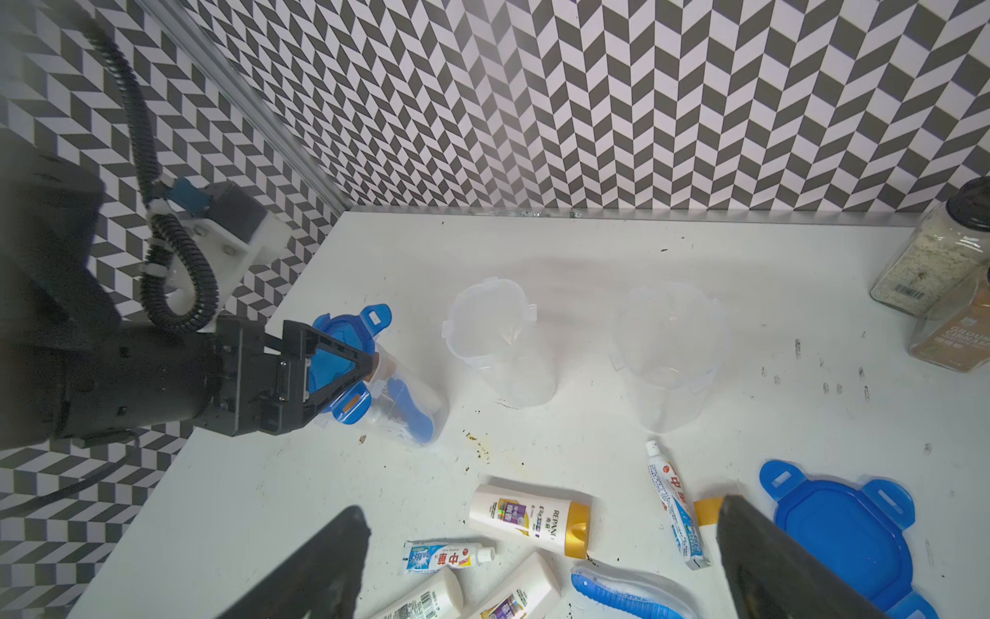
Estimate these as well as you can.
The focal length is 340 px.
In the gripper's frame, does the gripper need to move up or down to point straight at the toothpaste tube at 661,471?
down
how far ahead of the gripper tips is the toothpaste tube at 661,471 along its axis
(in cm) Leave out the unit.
17.1
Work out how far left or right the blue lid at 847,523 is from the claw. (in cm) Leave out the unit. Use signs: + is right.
+26.0
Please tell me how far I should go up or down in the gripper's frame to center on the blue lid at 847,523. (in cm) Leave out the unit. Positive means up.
-16.9
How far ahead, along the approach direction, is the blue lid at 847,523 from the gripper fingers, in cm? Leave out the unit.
12.0
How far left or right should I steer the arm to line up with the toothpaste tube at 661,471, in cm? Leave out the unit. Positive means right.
+13.0
